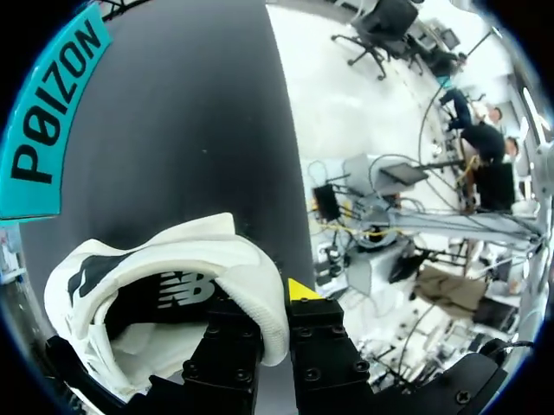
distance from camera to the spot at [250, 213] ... 8.6 inches.
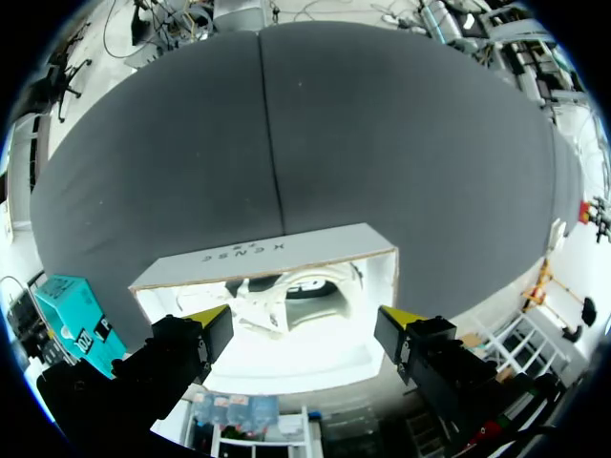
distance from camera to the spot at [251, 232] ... 11.7 inches.
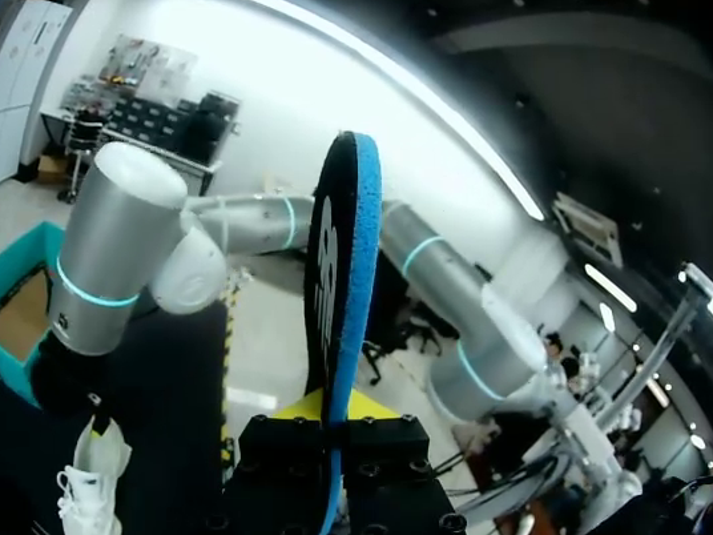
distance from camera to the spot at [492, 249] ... 165.4 inches.
